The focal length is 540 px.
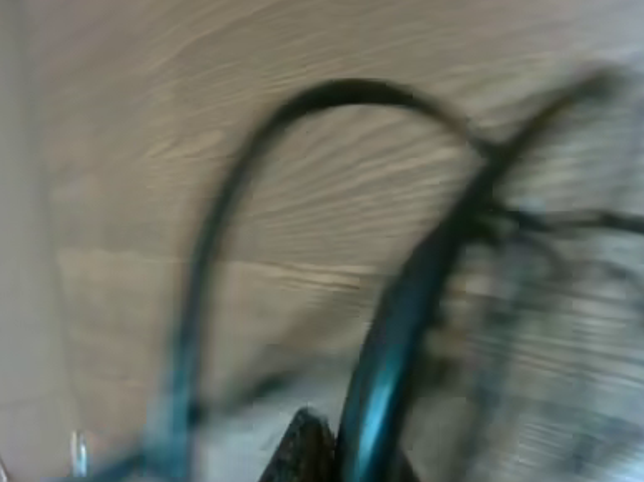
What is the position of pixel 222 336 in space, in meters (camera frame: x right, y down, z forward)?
(-0.097, 0.094, 0.539)

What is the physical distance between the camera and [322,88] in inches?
15.83

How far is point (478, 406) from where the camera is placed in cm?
34.0

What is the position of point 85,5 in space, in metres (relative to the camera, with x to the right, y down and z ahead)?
(-0.282, -0.282, 0.660)

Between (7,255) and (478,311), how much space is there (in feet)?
2.406

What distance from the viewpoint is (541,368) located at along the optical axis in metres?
0.307

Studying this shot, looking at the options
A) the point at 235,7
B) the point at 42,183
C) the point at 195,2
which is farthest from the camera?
the point at 42,183

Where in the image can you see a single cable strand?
(400,311)

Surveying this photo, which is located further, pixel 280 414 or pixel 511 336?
pixel 280 414

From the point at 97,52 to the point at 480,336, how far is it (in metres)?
0.563

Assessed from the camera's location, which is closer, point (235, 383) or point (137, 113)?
point (235, 383)

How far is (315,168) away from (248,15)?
0.482 ft

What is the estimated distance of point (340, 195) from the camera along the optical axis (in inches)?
15.86

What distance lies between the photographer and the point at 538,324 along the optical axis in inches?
11.99

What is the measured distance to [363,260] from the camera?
1.294 ft

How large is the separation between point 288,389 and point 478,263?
0.226m

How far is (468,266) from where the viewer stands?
0.333 meters

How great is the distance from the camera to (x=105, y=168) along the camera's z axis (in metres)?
0.676
